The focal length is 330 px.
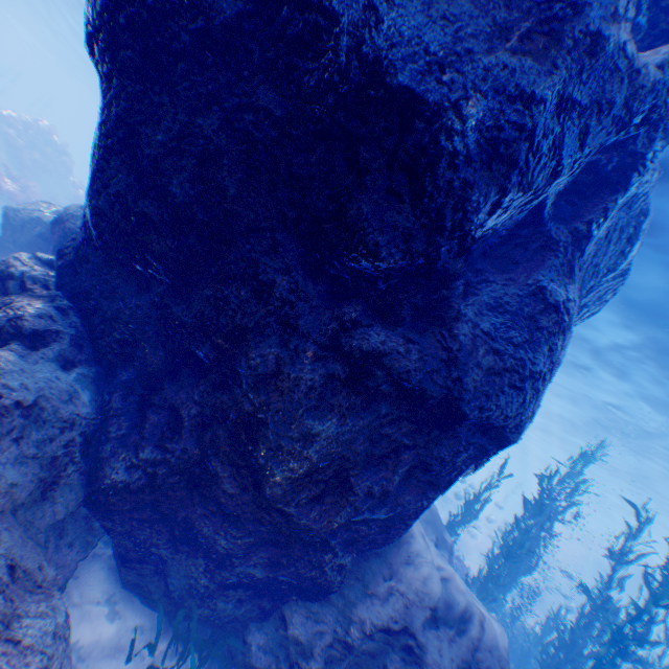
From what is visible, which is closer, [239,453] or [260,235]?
[260,235]

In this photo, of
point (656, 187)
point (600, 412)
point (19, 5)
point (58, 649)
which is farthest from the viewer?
point (19, 5)

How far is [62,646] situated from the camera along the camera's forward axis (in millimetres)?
2693

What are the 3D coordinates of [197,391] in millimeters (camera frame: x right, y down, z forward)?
(-1716, 711, 4176)

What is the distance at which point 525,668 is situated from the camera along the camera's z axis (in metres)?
10.5

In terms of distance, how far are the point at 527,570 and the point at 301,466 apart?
11729 mm

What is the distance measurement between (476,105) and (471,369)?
2425 millimetres

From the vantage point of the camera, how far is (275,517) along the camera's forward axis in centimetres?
382

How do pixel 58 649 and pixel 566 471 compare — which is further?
pixel 566 471

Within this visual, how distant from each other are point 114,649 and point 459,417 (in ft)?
16.4

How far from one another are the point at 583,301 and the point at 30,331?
333 inches

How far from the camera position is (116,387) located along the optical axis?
443cm

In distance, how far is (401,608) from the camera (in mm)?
4500

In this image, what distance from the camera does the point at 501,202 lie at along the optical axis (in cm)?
319

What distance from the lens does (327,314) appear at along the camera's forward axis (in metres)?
3.66

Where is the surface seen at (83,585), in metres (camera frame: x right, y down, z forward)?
(-3.32, 3.32, 4.42)

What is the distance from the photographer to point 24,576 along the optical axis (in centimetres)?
283

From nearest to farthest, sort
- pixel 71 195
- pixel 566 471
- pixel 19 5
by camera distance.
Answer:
pixel 566 471 → pixel 71 195 → pixel 19 5

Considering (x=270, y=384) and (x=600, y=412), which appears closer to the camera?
(x=270, y=384)

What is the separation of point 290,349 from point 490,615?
539 centimetres

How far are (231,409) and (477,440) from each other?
2.89 metres

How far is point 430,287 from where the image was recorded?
11.2ft

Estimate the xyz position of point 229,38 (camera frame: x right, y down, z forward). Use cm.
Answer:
(-88, -247, 279)
